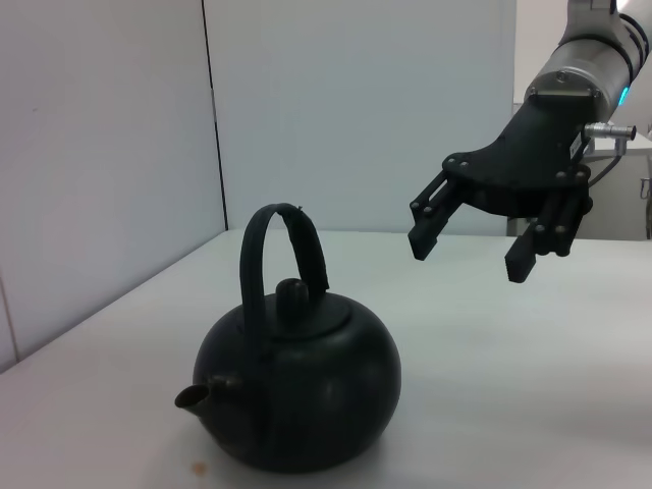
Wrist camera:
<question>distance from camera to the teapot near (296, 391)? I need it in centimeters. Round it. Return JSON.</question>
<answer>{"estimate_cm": 35}</answer>
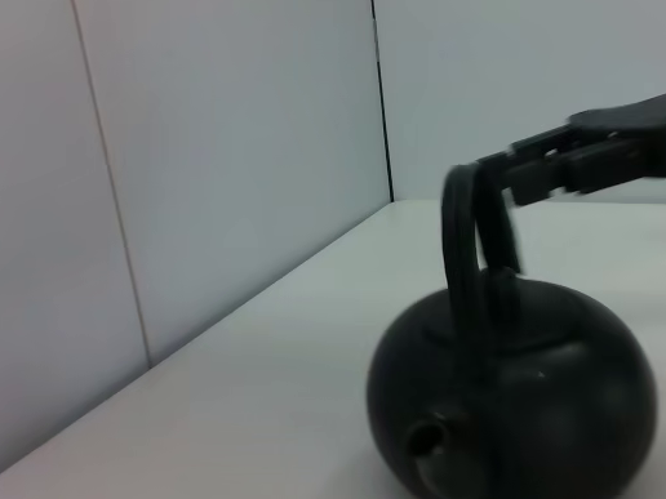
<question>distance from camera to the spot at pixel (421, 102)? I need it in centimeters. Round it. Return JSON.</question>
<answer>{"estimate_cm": 84}</answer>
